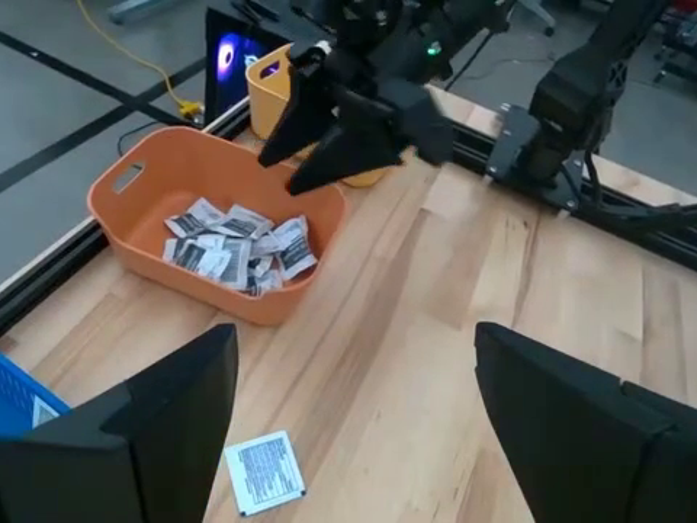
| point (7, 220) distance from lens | 140 cm |
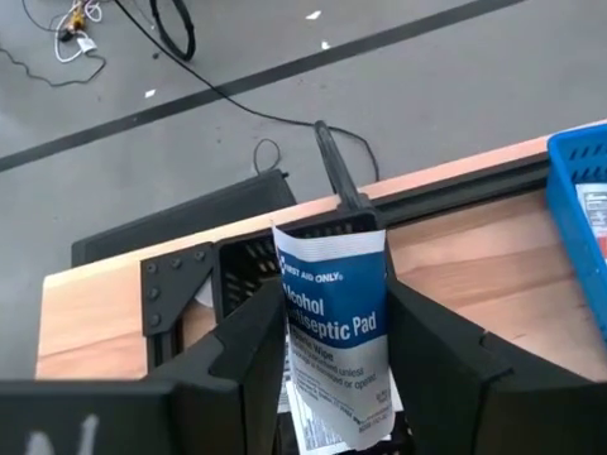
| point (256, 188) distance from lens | 74 cm |
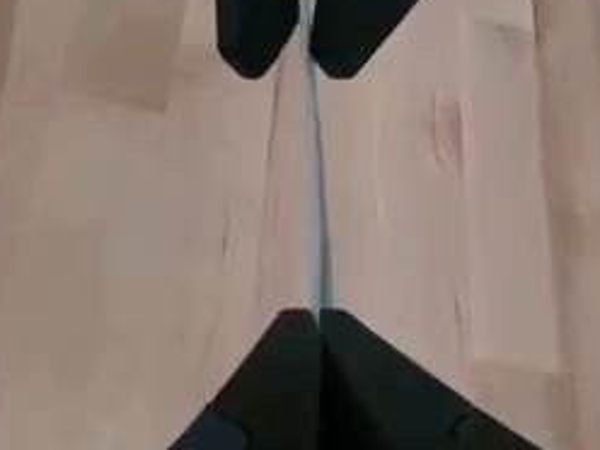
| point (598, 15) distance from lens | 45 cm |
